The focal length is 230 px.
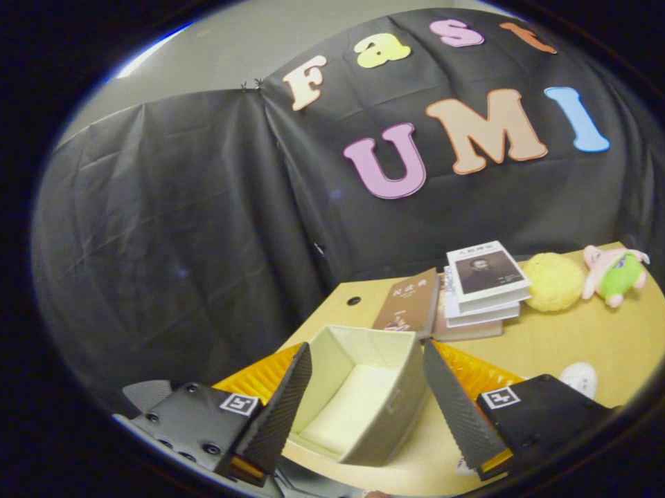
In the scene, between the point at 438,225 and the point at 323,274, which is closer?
the point at 438,225

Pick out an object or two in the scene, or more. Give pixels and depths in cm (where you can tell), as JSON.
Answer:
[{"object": "storage box", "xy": [363, 387], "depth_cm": 40.0}, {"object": "counter", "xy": [578, 339]}]

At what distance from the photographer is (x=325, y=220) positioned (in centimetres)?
108.0

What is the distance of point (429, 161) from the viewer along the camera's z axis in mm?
724

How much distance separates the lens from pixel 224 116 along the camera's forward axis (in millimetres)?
860

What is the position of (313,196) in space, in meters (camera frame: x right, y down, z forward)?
(-0.096, -0.286, 1.062)

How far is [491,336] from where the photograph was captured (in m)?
0.36

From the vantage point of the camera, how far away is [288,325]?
3.201 feet

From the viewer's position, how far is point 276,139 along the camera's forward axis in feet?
3.43

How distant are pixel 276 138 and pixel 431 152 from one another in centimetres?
78.7

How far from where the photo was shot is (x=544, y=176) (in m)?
0.47

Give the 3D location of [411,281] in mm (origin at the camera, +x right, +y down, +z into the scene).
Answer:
(238, 114, 652)

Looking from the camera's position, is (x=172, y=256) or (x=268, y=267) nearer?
(x=172, y=256)

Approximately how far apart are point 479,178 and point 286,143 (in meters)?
0.90

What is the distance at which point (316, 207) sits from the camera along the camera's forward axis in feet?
3.50

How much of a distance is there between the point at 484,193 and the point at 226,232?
99.9 centimetres

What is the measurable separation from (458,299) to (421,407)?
0.26 metres

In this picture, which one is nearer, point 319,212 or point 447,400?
point 447,400
